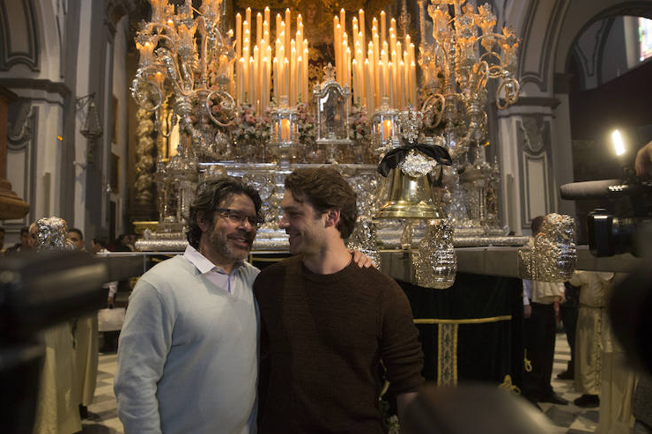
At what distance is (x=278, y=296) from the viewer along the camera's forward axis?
1.93 meters

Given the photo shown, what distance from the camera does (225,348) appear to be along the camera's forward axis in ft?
5.98

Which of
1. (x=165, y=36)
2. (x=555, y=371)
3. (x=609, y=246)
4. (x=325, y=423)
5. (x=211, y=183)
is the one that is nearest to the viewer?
(x=609, y=246)

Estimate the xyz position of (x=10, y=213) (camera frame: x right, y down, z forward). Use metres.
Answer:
(-3.49, -0.04, 5.49)

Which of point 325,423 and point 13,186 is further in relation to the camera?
point 13,186

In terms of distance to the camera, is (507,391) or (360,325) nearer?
(507,391)

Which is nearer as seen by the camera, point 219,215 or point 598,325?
point 219,215

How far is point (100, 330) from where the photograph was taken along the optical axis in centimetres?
645

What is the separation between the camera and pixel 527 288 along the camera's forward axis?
17.8 ft

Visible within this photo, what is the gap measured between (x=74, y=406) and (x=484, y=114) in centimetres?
423

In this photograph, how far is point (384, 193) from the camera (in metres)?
3.46

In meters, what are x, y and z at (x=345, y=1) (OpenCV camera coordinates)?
(0.37, -4.05, 9.25)

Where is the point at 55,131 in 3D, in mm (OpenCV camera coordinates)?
(-4419, -1399, 8091)

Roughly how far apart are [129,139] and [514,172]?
998 centimetres

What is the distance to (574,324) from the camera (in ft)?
18.2

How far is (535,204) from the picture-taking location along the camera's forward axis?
9274 millimetres

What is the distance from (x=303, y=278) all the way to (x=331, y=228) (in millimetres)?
239

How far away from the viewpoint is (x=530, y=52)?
9.37m

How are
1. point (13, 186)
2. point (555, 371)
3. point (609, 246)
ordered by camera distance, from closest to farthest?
point (609, 246), point (555, 371), point (13, 186)

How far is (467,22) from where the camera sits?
439 cm

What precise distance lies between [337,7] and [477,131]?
576cm

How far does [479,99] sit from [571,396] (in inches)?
127

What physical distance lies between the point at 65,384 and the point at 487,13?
4.75 metres
